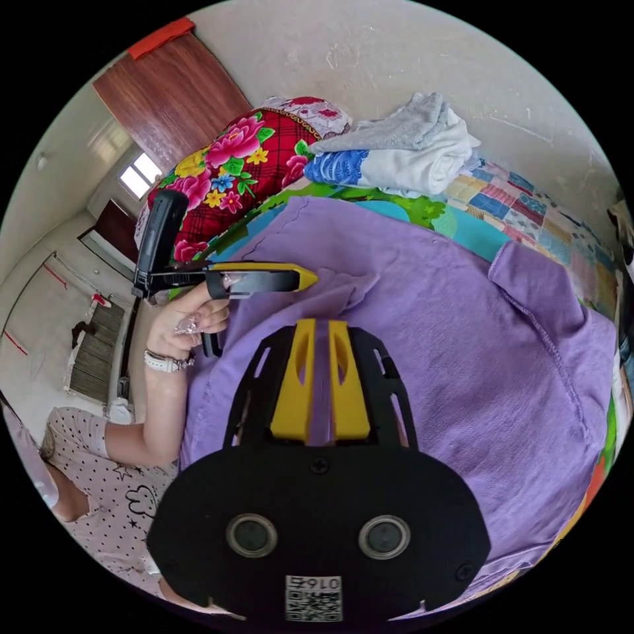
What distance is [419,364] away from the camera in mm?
173

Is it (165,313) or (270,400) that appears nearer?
(270,400)

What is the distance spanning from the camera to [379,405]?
67 mm

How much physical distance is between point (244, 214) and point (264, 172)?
6.43 inches

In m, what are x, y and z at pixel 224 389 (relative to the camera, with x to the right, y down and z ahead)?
(-0.130, 0.092, 0.227)

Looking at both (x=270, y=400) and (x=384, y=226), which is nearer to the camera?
(x=270, y=400)

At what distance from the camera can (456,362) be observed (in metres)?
0.154

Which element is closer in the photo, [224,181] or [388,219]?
[388,219]

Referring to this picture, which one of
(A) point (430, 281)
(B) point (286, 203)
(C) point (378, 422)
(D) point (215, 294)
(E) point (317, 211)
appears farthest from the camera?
(B) point (286, 203)

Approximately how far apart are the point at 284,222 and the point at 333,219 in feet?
0.419

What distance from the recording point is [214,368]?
238 mm

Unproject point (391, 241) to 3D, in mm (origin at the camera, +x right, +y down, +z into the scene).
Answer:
(114, -127, 263)

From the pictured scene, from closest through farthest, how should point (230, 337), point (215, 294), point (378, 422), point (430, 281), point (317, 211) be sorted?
point (378, 422)
point (215, 294)
point (430, 281)
point (230, 337)
point (317, 211)

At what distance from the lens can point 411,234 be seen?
0.254 metres

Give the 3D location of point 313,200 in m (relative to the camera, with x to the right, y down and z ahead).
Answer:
(-0.013, -0.278, 0.374)

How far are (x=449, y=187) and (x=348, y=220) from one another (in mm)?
267

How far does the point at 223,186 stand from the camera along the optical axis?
49.4 cm

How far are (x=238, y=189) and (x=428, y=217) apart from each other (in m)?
0.585

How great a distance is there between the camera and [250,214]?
544mm

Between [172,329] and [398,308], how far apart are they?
0.276 m

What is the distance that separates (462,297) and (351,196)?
0.355 meters

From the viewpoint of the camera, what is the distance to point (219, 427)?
212mm

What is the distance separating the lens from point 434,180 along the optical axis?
23.1cm
